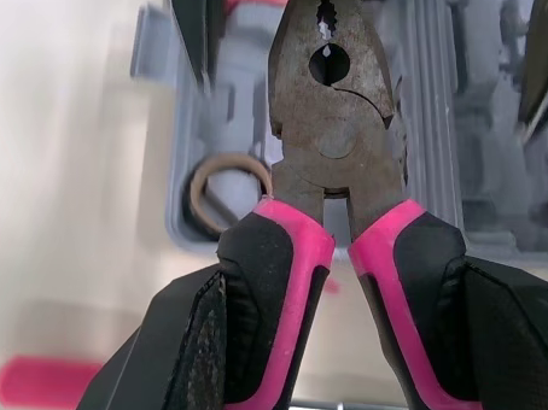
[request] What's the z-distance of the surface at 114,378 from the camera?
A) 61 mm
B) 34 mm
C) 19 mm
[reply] A) 61 mm
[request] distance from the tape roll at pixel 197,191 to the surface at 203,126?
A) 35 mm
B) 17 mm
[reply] A) 35 mm
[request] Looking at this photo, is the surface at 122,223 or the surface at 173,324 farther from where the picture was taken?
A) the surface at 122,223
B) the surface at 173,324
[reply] A) the surface at 122,223
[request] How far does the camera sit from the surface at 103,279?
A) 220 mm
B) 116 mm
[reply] A) 220 mm
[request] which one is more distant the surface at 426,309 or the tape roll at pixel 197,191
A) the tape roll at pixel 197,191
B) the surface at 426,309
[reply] A) the tape roll at pixel 197,191
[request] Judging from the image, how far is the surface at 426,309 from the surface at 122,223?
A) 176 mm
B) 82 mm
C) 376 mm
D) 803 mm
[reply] A) 176 mm
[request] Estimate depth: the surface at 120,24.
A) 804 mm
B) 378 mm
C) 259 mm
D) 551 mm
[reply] C) 259 mm
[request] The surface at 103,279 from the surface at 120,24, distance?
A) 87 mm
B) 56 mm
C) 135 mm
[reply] C) 135 mm
